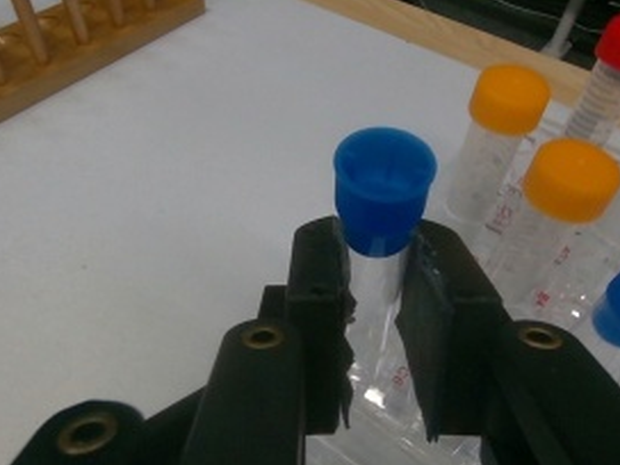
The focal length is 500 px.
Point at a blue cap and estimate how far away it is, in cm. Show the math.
Pixel: (386, 165)
Edge pixels: (358, 251), (395, 128)
Apparent size = √((395 - 358)² + (251 - 128)²) = 128 px
Physical size ≈ 1.9 cm
Depth = focal length × physical size / apparent size = 500 × 1.9 / 128 = 7.4 cm
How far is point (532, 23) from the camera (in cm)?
173.5
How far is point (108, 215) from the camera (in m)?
0.255
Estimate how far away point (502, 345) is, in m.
0.069
